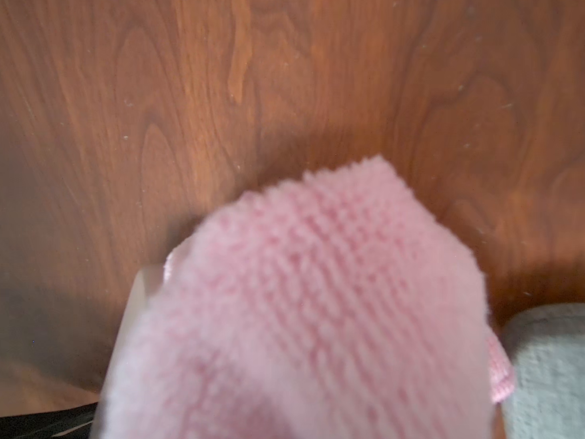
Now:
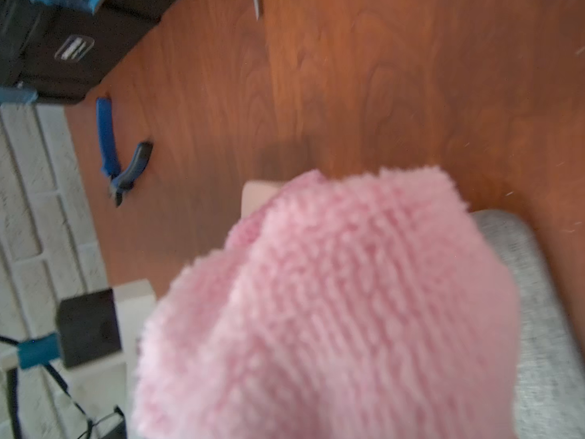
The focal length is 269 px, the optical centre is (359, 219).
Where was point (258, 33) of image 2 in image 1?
out of view
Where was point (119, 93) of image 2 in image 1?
out of view
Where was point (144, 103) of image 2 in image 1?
out of view
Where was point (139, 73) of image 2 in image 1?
out of view
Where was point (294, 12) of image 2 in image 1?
out of view
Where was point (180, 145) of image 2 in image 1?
out of view
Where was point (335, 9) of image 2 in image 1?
out of view
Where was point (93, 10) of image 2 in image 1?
out of view
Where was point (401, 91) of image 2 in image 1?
[504, 47]
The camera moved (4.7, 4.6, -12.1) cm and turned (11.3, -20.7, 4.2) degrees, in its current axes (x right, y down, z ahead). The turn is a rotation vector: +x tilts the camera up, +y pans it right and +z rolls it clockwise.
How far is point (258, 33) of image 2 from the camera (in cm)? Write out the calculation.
Same point in image 1: out of view, so can't triangulate
Depth ≈ 25.3 cm
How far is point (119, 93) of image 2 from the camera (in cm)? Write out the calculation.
Same point in image 1: out of view, so can't triangulate
Depth ≈ 39.2 cm
